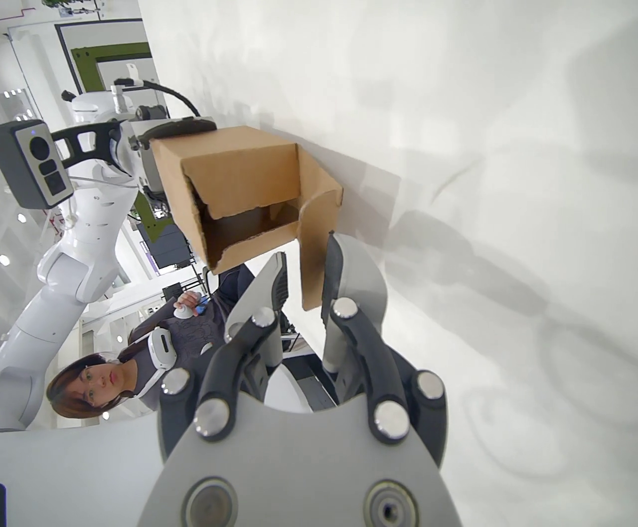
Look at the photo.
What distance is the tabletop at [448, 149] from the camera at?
It's 9.4 cm away.
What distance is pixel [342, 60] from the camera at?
It's 11.8 cm away.
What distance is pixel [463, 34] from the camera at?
It's 7.3 cm away.
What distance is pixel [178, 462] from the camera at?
It's 4.8 cm away.
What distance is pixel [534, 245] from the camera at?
It's 8.1 cm away.
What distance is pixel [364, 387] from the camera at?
It's 6.4 cm away.
